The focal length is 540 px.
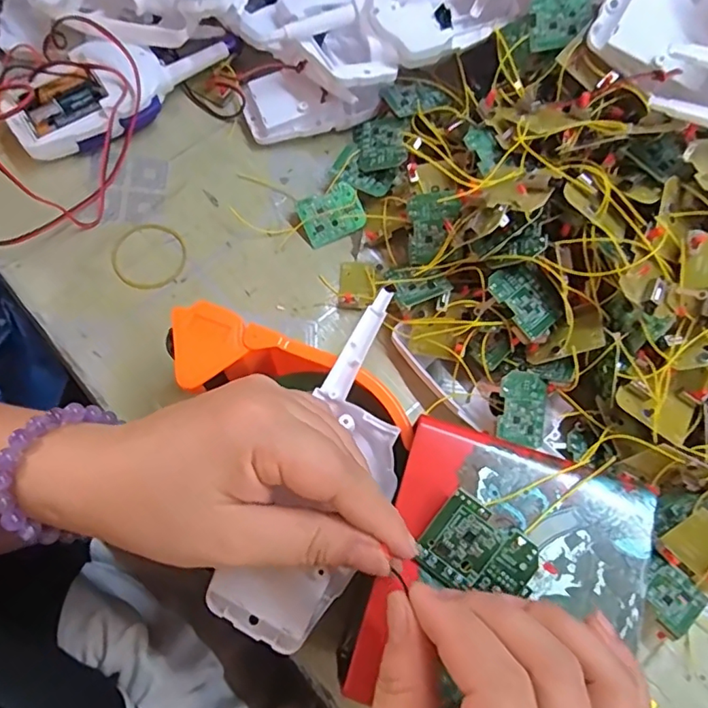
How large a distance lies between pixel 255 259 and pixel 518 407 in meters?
0.20

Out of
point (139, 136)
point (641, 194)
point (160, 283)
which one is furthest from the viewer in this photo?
point (139, 136)

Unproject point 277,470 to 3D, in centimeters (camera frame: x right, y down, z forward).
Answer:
(-2.6, 3.9, 17.8)

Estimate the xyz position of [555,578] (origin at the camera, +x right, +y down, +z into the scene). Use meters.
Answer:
(0.082, 0.092, 0.220)

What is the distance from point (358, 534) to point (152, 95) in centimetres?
33.9

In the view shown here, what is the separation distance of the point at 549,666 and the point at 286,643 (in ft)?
0.40

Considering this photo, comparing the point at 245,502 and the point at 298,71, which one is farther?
the point at 298,71

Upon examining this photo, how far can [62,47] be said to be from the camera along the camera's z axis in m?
0.37

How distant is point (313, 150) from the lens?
1.304 ft

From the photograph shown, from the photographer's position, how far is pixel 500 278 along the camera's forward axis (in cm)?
30.9

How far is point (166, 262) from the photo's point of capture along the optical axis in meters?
0.36

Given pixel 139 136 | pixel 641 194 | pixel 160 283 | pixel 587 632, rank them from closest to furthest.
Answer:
pixel 587 632, pixel 641 194, pixel 160 283, pixel 139 136

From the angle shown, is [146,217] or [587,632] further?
[146,217]

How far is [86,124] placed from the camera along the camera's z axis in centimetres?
36.7

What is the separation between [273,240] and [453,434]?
7.88 inches

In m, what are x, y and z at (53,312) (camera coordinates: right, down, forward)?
(-0.196, -0.027, 0.344)

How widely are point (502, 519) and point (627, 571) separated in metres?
0.05

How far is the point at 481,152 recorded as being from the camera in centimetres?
33.4

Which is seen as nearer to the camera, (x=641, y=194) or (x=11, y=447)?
(x=11, y=447)

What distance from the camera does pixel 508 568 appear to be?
0.692 ft

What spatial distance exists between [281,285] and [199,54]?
183mm

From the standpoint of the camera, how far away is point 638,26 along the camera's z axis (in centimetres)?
30.2

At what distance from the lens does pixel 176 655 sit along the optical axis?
30.7cm
